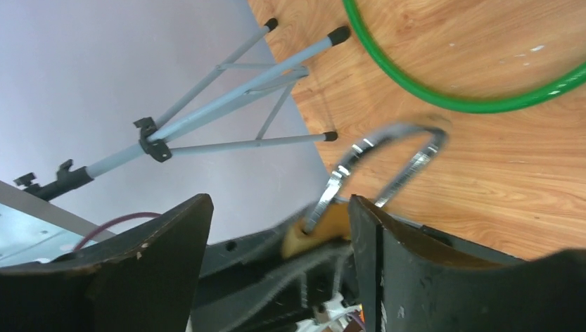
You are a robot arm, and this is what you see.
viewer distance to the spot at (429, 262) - 65 millimeters
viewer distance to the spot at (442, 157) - 354 millimeters
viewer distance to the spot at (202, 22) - 680 millimeters
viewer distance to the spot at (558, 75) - 211 millimeters
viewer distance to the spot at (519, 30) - 219 millimeters
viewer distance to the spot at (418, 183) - 424 millimeters
